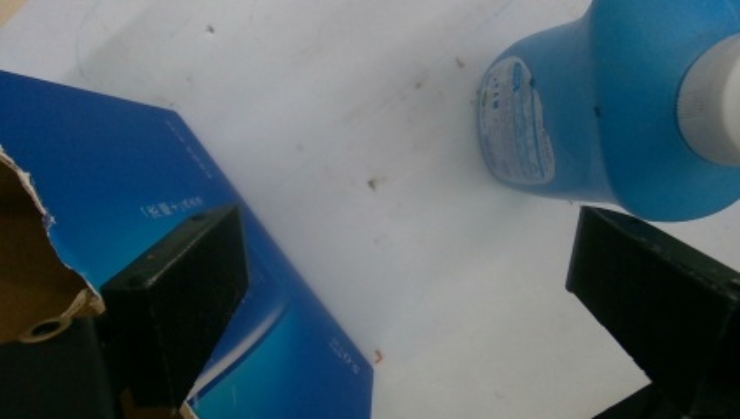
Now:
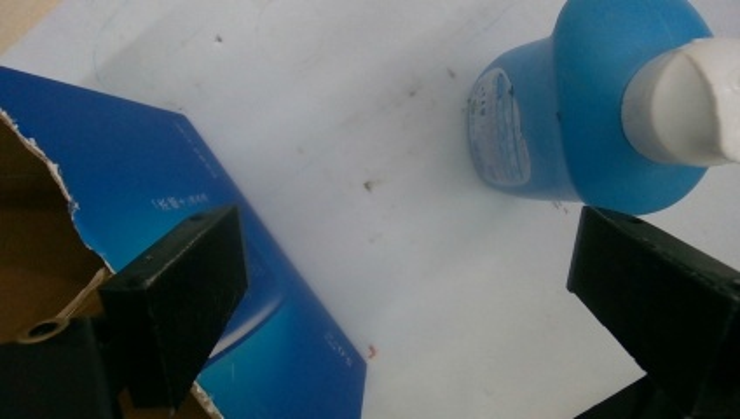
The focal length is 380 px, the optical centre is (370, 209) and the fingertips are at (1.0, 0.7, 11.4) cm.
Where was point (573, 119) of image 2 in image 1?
[616, 113]
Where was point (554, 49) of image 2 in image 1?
[590, 36]
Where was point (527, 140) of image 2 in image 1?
[552, 136]
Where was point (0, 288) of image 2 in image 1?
out of view
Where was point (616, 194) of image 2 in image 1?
[662, 197]
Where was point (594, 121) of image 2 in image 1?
[642, 116]
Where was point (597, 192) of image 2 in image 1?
[639, 195]
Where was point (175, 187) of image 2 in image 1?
[167, 191]
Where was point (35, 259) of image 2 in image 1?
[16, 270]
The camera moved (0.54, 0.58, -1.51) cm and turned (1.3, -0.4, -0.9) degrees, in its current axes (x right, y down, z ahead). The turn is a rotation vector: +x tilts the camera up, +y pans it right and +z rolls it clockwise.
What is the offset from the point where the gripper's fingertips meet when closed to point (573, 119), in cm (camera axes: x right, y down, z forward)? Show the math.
Match in image 1: (616, 113)
Lens distortion: small
With the camera's turn undone = (616, 113) rotated by (-1.3, 0.4, 0.9) degrees = (620, 126)
Disparity in x = 620 - 573 = 47 px
Pixels from centre = 620 - 370 = 250 px
Depth = (focal length * move right - pixels from centre * move ahead) / disparity = (380 * 0.54 - 250 * (-1.51)) / 47 = (205.2 - (-377.5)) / 47 = 582.7 / 47 = 12.4 cm
Right of the camera = (x - centre x) * depth / focal length = (573 - 370) * 12.4 / 380 = 6.6 cm
Down from the camera = (y - centre y) * depth / focal length = (119 - 209) * 12.4 / 380 = -2.9 cm
Offset = (right, down, depth) - fingertips = (6.6, -2.9, 12.4) - (1.0, 0.7, 11.4) = (5.6, -3.6, 1.0) cm
Between the fingers? no
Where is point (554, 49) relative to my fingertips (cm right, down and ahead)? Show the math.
Match in image 1: (590, 36)
Lens distortion: small
With the camera's turn undone = (590, 36) rotated by (-1.3, 0.4, 0.9) degrees = (594, 49)
Disparity in x = 594 - 554 = 40 px
Pixels from centre = 594 - 370 = 224 px
Depth = (focal length * move right - pixels from centre * move ahead) / disparity = (380 * 0.54 - 224 * (-1.51)) / 40 = (205.2 - (-338.24)) / 40 = 543.44 / 40 = 13.6 cm
Right of the camera = (x - centre x) * depth / focal length = (554 - 370) * 13.6 / 380 = 6.6 cm
Down from the camera = (y - centre y) * depth / focal length = (49 - 209) * 13.6 / 380 = -5.7 cm
Offset = (right, down, depth) - fingertips = (6.6, -5.7, 13.6) - (1.0, 0.7, 11.4) = (5.6, -6.4, 2.2) cm
Between the fingers? no
